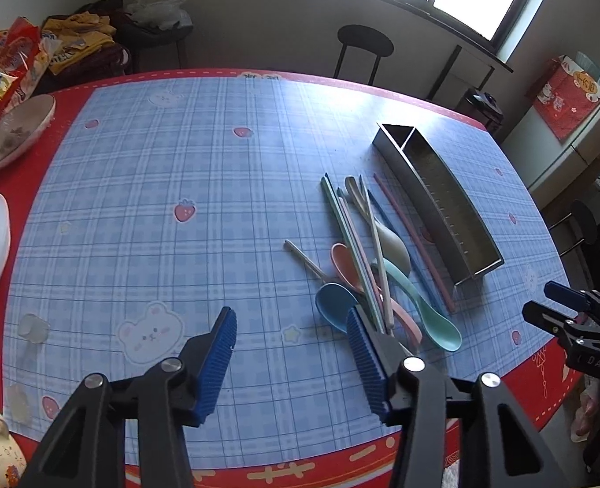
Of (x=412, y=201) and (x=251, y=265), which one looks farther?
(x=412, y=201)

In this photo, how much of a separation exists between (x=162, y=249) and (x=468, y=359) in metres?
0.39

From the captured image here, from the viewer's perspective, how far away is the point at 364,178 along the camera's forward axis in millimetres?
385

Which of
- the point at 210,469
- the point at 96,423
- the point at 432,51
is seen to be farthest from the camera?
the point at 432,51

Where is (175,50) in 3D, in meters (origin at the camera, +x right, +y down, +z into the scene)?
(-0.518, -0.820, 0.842)

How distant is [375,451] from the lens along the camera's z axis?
208mm

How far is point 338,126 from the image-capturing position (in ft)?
1.44

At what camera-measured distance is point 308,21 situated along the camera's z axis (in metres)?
0.90

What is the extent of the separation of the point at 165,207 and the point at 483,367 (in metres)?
0.46

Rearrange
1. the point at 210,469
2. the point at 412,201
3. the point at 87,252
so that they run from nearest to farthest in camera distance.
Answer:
the point at 210,469
the point at 87,252
the point at 412,201

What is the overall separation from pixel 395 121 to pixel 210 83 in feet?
1.24

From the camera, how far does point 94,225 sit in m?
0.25

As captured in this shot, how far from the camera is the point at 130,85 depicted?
0.39 metres

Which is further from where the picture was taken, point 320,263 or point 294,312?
point 320,263

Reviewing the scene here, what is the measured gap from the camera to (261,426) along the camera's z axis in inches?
7.99

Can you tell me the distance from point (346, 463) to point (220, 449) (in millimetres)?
121

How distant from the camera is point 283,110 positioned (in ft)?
1.40

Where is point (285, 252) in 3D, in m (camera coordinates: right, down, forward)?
(-0.016, 0.009, 0.295)

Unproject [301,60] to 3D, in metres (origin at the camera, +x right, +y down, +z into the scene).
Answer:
(0.013, -0.873, 1.081)

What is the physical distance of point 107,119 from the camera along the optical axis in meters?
0.33

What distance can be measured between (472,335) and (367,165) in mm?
295

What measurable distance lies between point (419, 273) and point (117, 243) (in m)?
0.36

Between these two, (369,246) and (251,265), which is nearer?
(251,265)
